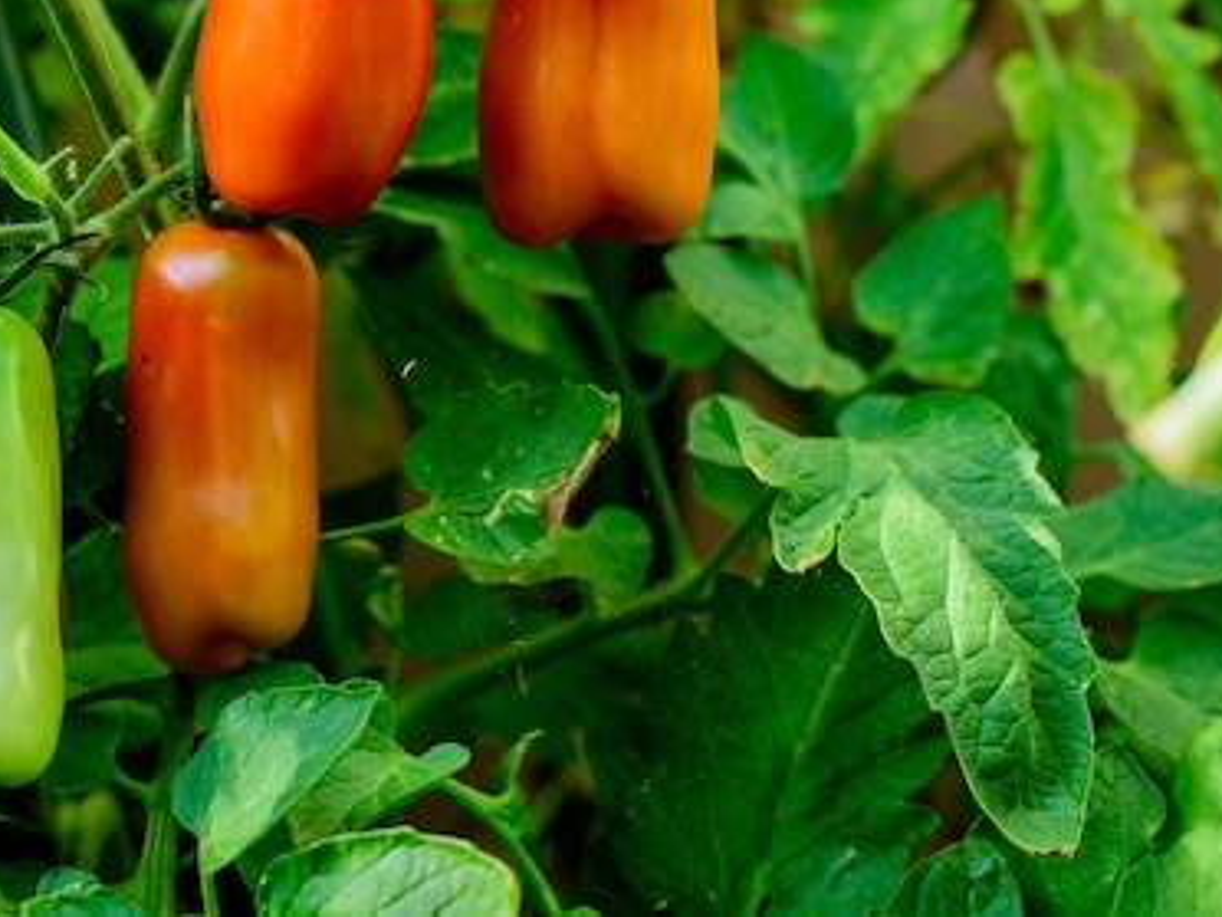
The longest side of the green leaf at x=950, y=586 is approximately 8.6 centimeters.
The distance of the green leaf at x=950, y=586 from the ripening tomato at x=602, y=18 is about 11.8 centimeters.
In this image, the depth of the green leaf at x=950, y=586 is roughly 55.2 centimeters.
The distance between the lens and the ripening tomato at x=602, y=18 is 57.0 centimeters.
